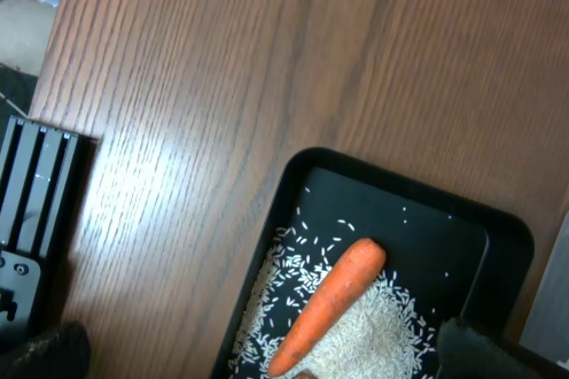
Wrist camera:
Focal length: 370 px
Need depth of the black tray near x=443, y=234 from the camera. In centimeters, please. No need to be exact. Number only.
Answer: 30
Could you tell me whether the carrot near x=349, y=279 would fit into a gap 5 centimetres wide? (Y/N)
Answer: Y.
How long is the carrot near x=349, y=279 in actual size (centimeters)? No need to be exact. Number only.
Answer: 14
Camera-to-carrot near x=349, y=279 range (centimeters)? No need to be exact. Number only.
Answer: 28
